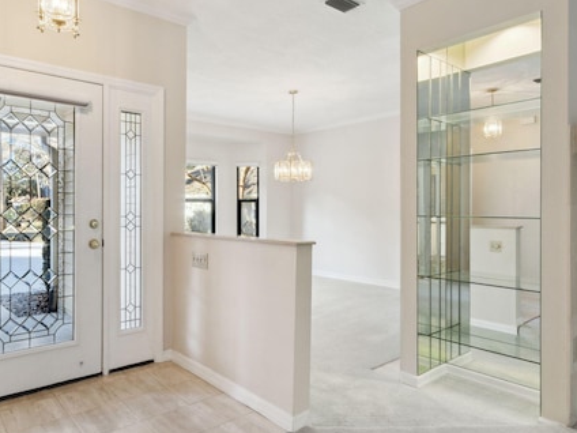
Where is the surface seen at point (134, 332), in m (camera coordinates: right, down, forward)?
(-1.24, 0.93, 3.18)

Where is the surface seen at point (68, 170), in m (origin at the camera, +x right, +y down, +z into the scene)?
(-1.60, -0.33, 2.86)

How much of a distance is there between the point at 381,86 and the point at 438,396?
12.7ft

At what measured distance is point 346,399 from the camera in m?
2.82

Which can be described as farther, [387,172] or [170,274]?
[387,172]

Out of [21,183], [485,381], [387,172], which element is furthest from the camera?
[387,172]

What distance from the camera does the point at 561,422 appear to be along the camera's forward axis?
2.55 metres

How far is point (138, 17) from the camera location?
125 inches

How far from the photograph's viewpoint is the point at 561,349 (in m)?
2.55

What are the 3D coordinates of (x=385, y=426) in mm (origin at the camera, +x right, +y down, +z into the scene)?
(567, 1245, 2474)

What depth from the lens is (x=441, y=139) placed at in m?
3.22

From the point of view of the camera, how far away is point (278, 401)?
2.46 meters

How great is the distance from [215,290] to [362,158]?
5042mm

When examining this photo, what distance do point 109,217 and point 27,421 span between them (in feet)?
4.66

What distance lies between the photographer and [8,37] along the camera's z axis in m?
2.58

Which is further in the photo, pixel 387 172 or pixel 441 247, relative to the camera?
pixel 387 172

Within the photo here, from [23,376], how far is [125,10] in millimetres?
2790

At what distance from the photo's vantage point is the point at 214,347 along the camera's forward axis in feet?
9.71

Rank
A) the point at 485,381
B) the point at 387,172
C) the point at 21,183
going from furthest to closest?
1. the point at 387,172
2. the point at 485,381
3. the point at 21,183

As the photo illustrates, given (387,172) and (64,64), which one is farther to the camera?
(387,172)

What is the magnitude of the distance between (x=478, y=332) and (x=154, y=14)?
365 cm

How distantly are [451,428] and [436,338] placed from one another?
32.4 inches

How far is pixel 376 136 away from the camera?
719 cm
